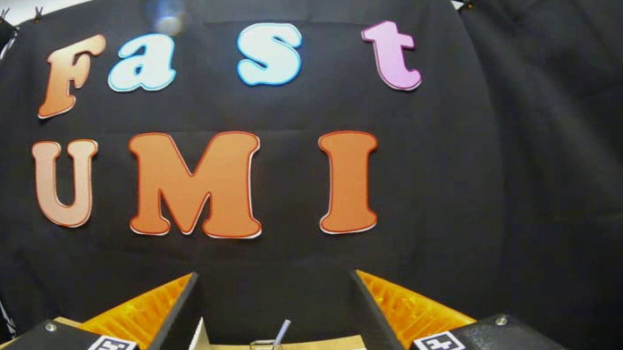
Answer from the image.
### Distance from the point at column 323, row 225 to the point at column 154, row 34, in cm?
Just about 79.0 centimetres.

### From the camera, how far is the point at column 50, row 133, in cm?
I'd say 60.9 centimetres.

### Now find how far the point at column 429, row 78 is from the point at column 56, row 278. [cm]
Close to 134.8 centimetres.

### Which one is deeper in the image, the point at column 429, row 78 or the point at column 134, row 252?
Looks like the point at column 429, row 78.

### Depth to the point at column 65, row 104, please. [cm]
Depth: 62.4 centimetres.

